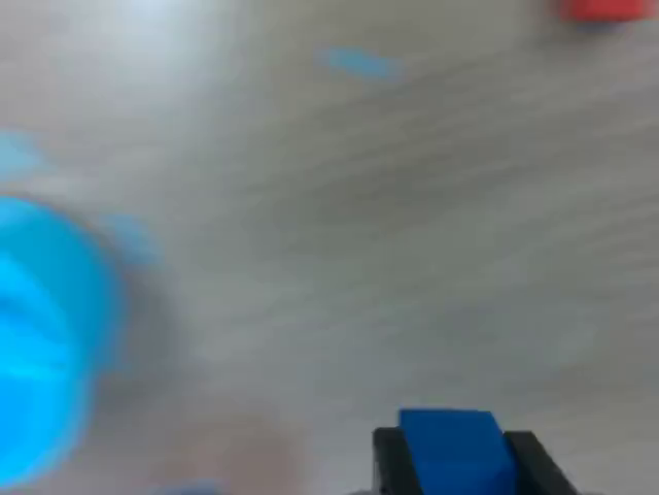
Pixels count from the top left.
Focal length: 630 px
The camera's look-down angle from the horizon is 74°.
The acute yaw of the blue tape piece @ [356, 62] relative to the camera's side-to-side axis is 13°.
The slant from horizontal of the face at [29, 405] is 88°.
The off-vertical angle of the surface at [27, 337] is 87°.
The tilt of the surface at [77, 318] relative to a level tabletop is 81°.
